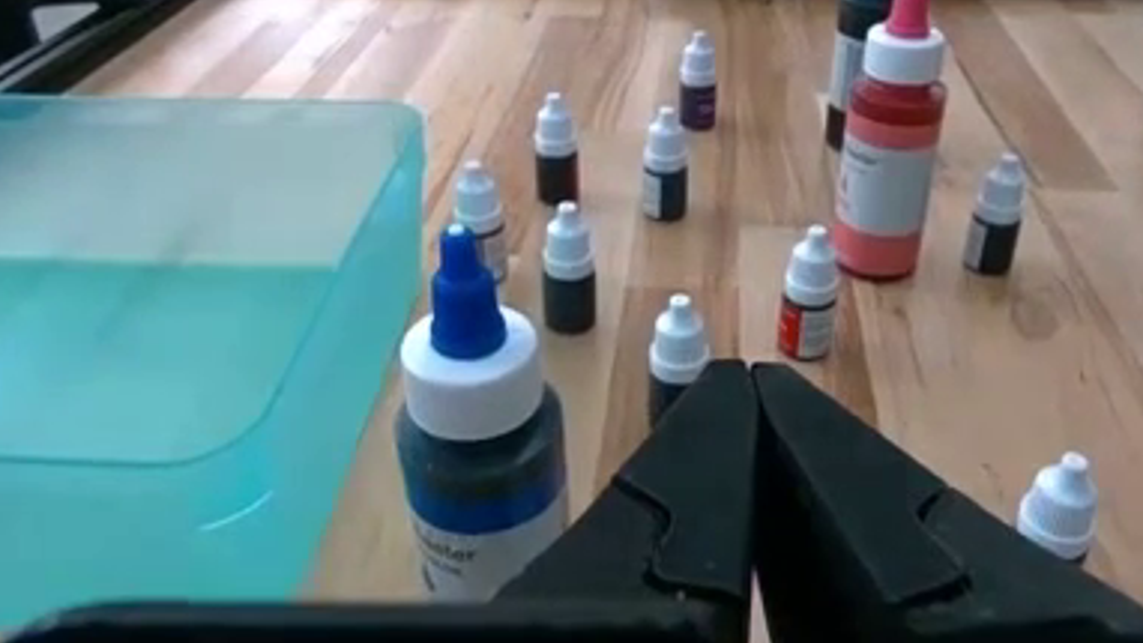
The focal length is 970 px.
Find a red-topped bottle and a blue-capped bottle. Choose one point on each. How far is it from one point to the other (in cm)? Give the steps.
Red-topped bottle: pixel (896, 103), depth ≈ 34.5 cm
Blue-capped bottle: pixel (477, 429), depth ≈ 18.4 cm
Gap across the image ≈ 14.4 cm
Depth gap = 34.5 - 18.4 = 16.1 cm
Total distance = √(gap across the image² + depth gap²) = √(14.4² + 16.1²) = 21.6 cm
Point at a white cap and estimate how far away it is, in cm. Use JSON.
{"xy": [1063, 500], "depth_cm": 23.4}
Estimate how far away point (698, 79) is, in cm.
48.6
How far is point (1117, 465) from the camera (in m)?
0.303
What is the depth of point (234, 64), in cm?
56.7
